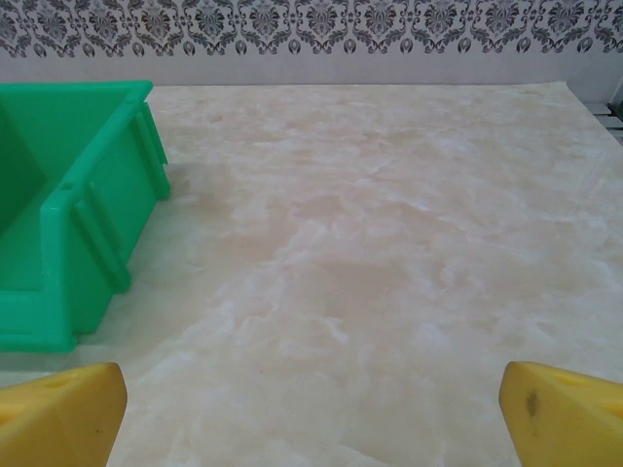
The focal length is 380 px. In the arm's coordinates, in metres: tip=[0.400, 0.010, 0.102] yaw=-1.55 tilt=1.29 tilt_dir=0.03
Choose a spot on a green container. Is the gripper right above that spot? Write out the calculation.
Green container: at (68, 214)
Going straight down, the gripper lands: below the picture
Gap right in the picture: about -0.111 m
Gap up in the picture: about 0.091 m
Picture right, in the arm's axes = (cos(yaw), sin(yaw)) = (cos(-1.55), sin(-1.55)) = (0.021, -1.000)
Picture up, in the arm's axes = (-sin(yaw), cos(yaw)) = (1.000, 0.021)
Move = gap right * picture right + gap up * picture up = -0.111 * (0.021, -1.000) + 0.091 * (1.000, 0.021) = (0.089, 0.113) m
Goal = tip + move = (0.400, 0.010) + (0.089, 0.113) = (0.489, 0.123) m
Length of the move = sqrt(0.089^2 + 0.113^2) = 0.144 m
Lined up (within 0.02 m)? 0.144 >= 0.02, so no
